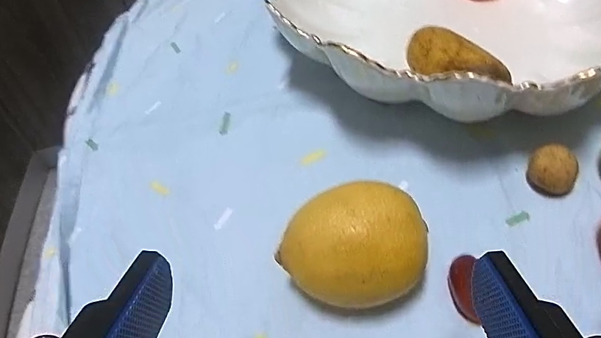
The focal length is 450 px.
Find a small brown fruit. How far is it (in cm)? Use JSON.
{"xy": [553, 169], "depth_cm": 20.9}
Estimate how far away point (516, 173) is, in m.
0.23
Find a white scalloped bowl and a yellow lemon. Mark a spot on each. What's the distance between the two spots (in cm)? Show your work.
White scalloped bowl: at (583, 47), depth: about 27.8 cm
Yellow lemon: at (354, 244), depth: about 16.7 cm
Gap in the image plane: about 20.2 cm
Depth gap = 27.8 - 16.7 = 11.1 cm
Distance = sqrt(gap in the image plane^2 + depth gap^2) = sqrt(20.2^2 + 11.1^2) = 23.0 cm
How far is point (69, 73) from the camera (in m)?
0.77
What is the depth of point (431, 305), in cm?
18.9
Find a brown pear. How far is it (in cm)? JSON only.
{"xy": [454, 55], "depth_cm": 22.8}
